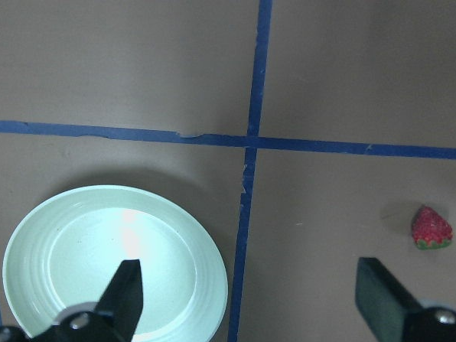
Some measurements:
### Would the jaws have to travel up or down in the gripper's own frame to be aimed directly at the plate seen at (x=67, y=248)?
down

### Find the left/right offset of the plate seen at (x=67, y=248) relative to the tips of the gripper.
left: 15.4cm

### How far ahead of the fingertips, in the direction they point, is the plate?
15.1cm

